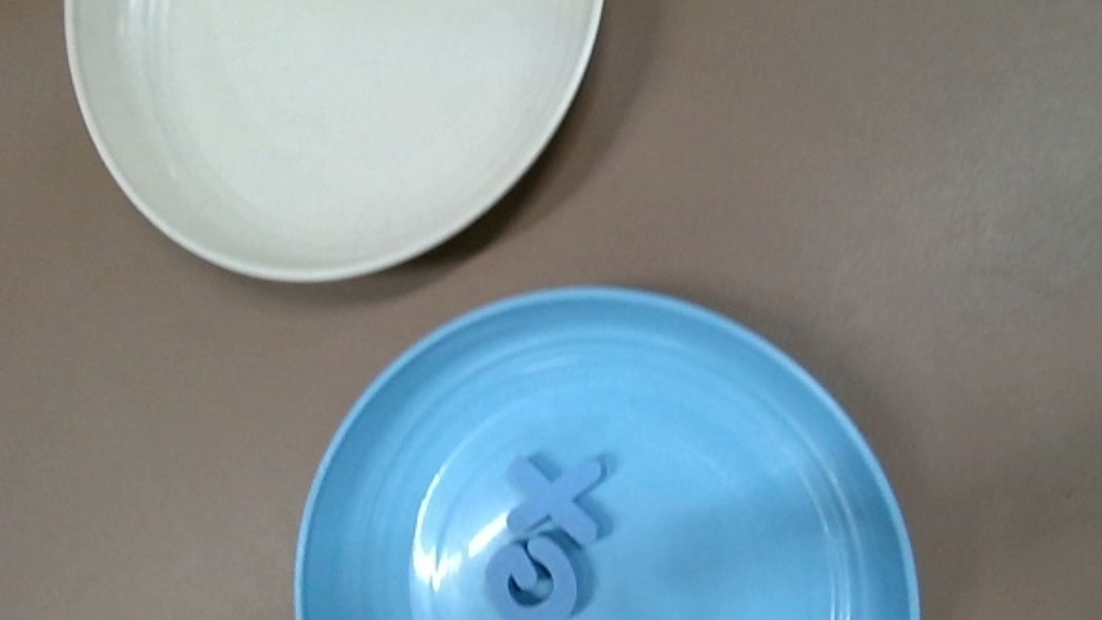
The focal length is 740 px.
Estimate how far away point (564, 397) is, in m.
0.24
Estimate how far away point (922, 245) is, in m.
0.23
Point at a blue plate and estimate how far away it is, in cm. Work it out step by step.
Pixel: (748, 528)
Edges: (298, 576), (915, 576)
Size in pixels = 915 − 298 = 617 px
Physical size ≈ 19.7 cm
Distance from the camera = focal length × physical size / size in pixels = 740 × 19.7 / 617 = 23.6 cm
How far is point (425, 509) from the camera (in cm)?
25.7
